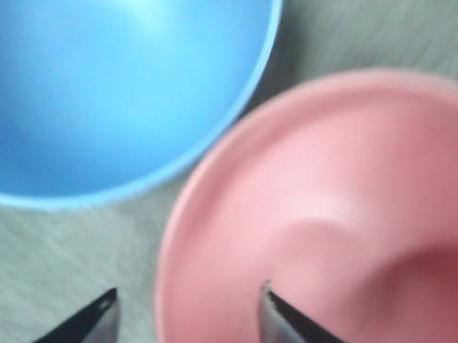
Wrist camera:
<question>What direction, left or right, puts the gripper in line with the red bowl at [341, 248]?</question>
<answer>Right, no doubt.</answer>
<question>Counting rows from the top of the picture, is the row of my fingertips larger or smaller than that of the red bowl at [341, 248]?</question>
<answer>The row number is larger for the fingertips.</answer>
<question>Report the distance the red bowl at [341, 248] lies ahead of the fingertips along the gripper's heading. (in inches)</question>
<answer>Looks like 2.3 inches.</answer>
